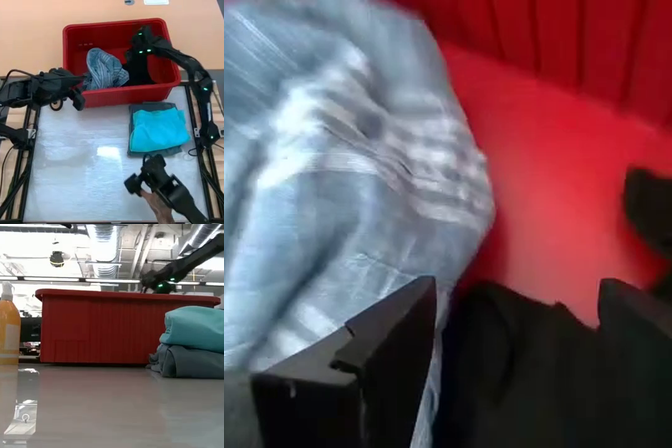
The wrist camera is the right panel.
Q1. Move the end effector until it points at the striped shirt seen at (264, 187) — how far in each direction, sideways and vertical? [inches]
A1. 4.3 inches left and 0.3 inches up in the end effector's frame.

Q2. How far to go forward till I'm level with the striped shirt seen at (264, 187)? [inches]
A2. 3.2 inches.

